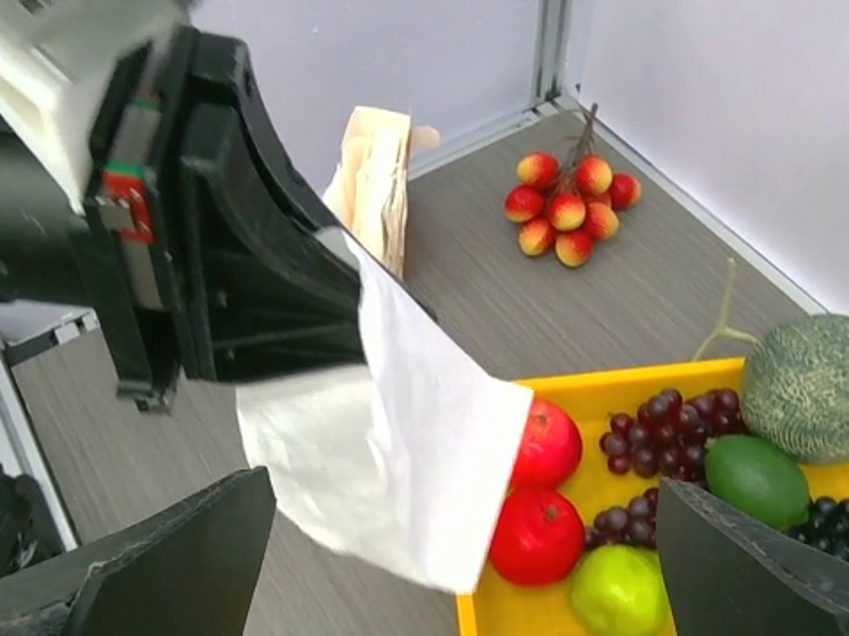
Suppose the planner flips the frame vertically. Which side, left or right, holds the melon?
[A] right
[B] left
-> [A]
As the camera sees it, are both 'the gripper isn't right of the melon' and 'the melon isn't left of the gripper' true?
[A] no
[B] yes
-> [B]
